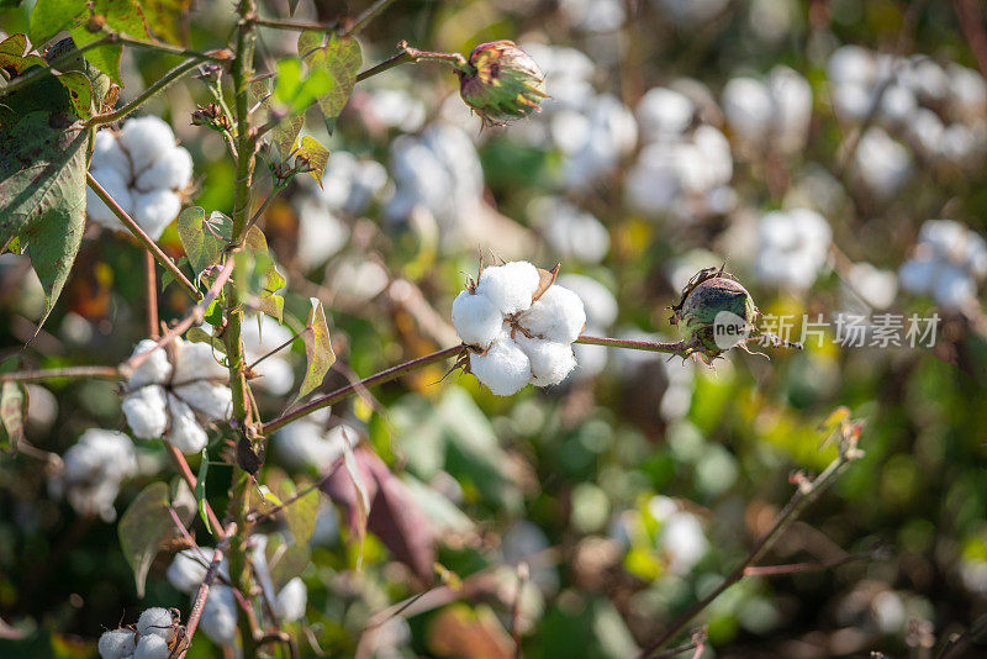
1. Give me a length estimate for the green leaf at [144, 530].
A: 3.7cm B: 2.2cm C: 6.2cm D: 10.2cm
C
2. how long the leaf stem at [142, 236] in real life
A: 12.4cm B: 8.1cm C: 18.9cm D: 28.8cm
B
